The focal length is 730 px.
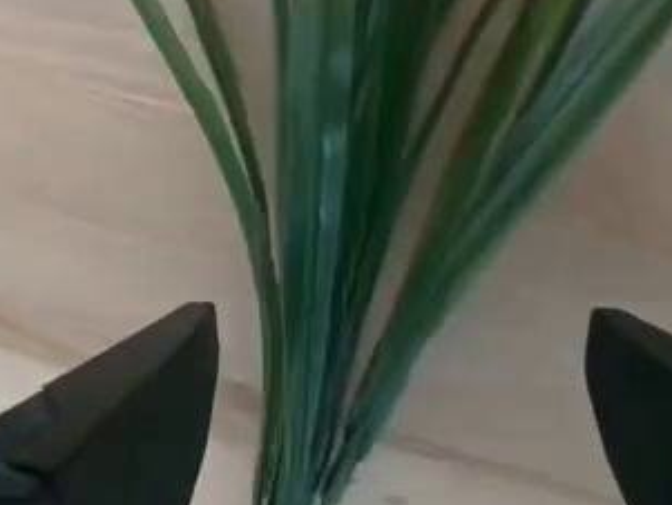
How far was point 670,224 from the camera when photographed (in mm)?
111

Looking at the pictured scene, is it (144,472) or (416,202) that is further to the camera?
(416,202)

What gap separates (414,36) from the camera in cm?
10.4

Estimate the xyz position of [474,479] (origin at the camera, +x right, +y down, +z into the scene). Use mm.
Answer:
(25, 41, 135)

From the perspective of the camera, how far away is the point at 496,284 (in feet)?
0.39

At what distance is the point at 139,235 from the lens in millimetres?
128

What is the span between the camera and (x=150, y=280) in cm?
13.1

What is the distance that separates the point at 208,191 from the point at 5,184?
0.126 ft

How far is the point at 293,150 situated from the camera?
0.11m

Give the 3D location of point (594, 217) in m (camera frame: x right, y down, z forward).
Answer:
(0.041, -0.006, 0.113)

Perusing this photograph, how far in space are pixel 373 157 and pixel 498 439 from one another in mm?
57

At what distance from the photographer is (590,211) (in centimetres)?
11.3

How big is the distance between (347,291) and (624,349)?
0.143 feet

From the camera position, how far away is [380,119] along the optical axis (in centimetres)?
10.8

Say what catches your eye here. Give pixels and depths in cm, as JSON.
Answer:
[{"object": "small red spray", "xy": [338, 137], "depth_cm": 10.8}]

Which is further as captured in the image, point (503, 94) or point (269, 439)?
point (269, 439)

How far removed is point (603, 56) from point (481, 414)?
0.06m
